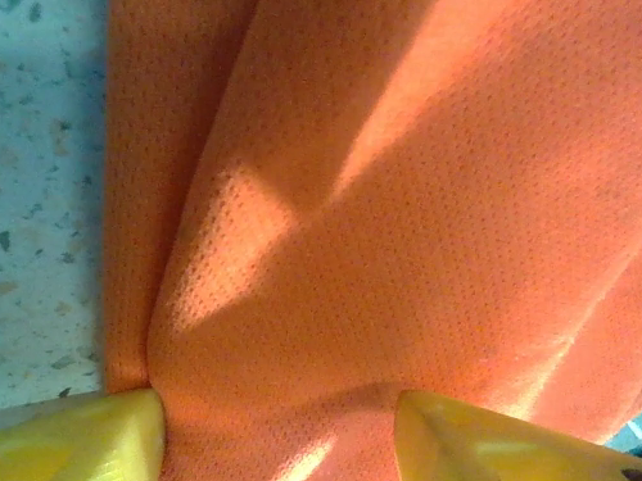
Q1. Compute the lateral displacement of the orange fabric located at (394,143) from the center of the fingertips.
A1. right: 16 millimetres

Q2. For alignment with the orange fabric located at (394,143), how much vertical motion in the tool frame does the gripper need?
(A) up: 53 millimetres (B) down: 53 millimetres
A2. A

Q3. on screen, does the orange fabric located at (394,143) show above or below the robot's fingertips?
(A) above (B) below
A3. A

